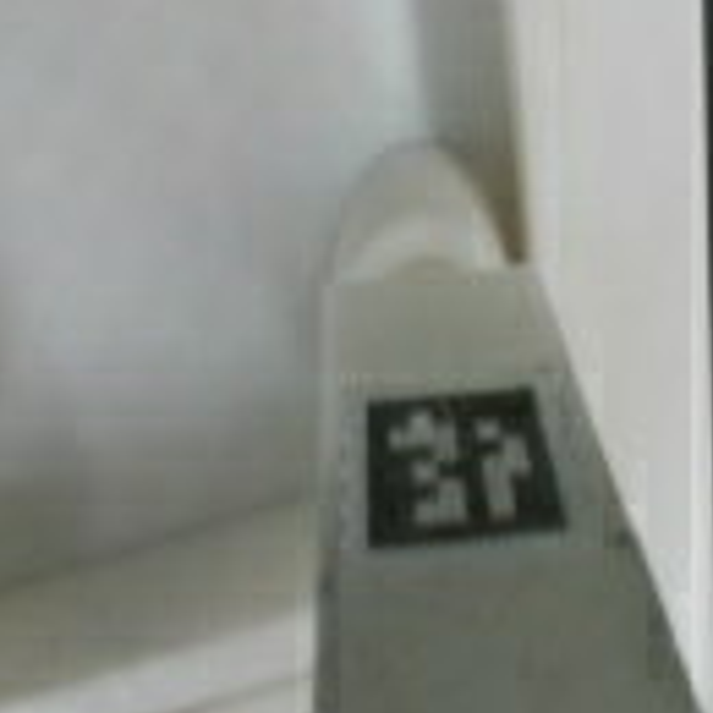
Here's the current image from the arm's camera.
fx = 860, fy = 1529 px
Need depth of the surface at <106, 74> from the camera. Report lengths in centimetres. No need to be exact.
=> 16 centimetres or so.
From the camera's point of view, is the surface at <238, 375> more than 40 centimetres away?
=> No.
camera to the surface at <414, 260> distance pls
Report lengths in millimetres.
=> It's roughly 135 millimetres from the lens.
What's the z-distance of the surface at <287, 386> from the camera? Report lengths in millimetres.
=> It's about 170 millimetres away.
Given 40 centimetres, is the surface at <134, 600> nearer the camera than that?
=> Yes.
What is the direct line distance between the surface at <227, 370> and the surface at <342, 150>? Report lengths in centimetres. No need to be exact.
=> That's roughly 3 centimetres.
